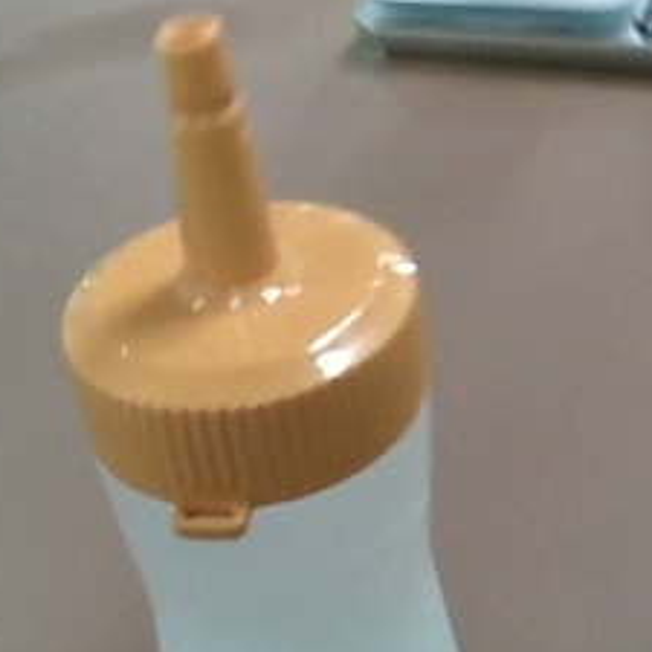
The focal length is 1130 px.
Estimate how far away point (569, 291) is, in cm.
42.5
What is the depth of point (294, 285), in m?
0.156
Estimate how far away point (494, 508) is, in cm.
33.9
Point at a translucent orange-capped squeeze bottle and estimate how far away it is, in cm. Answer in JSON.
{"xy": [247, 337], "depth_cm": 15.0}
